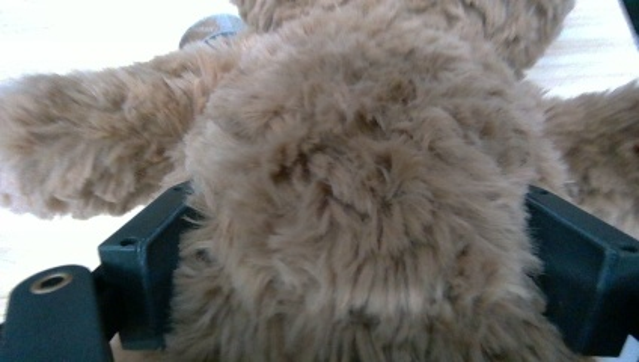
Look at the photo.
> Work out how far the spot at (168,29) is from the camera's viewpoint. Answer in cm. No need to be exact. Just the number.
24
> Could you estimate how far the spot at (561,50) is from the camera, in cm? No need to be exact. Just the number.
19
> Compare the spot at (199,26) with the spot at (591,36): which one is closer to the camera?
spot at (591,36)
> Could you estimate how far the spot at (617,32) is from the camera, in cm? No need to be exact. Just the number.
18
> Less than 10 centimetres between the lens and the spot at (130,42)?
No.
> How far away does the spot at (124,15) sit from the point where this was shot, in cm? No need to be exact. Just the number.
25
